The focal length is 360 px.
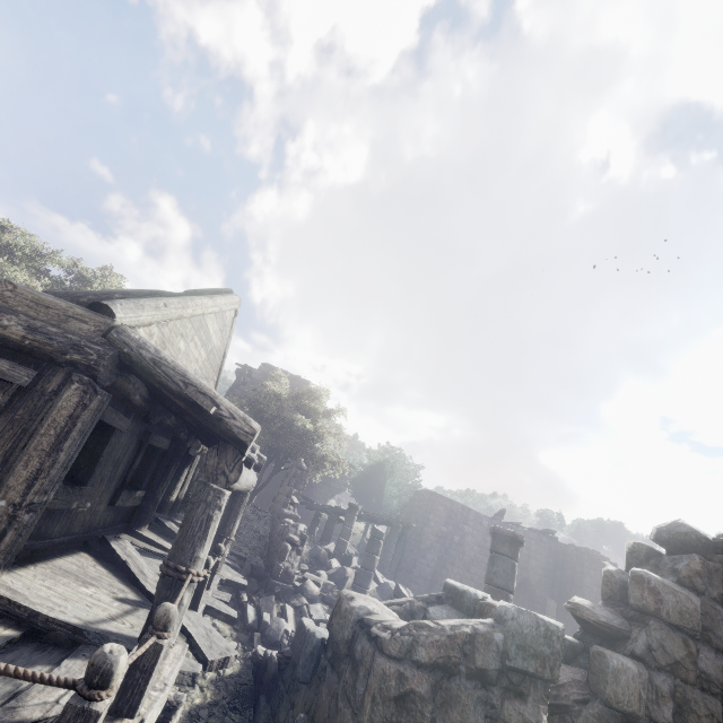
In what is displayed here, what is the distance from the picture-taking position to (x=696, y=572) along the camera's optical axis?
3924mm

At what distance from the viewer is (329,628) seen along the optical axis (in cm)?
354

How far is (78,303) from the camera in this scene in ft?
25.0

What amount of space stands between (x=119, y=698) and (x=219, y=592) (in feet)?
15.3

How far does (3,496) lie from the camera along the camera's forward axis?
3883 mm

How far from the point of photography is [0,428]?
420 centimetres

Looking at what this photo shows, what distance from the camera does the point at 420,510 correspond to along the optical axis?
24891mm

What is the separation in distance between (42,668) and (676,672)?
19.1 feet

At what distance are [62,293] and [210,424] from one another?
17.7ft

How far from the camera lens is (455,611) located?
3521 millimetres

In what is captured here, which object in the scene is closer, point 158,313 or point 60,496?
point 60,496

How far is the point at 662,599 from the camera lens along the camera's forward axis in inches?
143

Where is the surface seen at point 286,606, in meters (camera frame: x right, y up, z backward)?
(-1.88, -6.13, -9.06)

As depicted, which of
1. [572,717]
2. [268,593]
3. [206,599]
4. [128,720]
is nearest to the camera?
[128,720]

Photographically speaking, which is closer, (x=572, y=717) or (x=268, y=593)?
(x=572, y=717)

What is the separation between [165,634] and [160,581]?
4.27 feet

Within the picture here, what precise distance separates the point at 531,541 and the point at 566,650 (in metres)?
25.0

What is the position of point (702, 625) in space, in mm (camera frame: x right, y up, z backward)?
(3491, -2704, -3705)

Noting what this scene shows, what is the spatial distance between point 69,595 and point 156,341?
4020 millimetres

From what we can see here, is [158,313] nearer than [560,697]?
No

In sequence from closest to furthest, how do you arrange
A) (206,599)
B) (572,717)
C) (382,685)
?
(382,685) < (572,717) < (206,599)

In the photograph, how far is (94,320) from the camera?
4.93 m

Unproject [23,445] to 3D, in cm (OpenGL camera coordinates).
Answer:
(-392, -97, -418)
